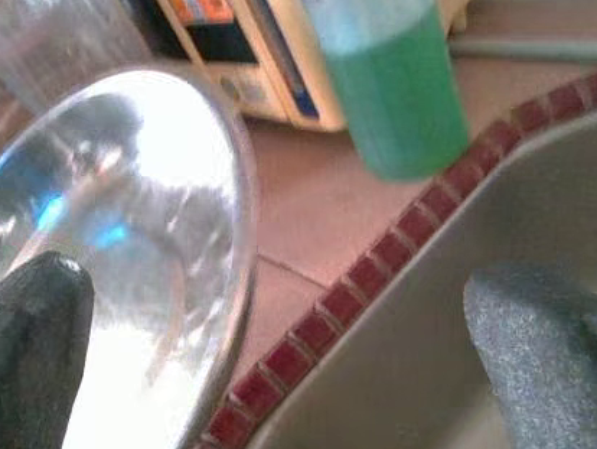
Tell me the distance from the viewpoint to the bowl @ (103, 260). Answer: Around 8.2 in.
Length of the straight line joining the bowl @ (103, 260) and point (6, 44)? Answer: Around 7.1 in.
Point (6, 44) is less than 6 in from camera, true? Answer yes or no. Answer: No.
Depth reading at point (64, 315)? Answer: Around 3.3 in.
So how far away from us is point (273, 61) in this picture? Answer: Around 13.6 in.
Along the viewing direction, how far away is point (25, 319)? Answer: Around 2.8 in.
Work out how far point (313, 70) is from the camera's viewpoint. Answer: Around 12.9 in.
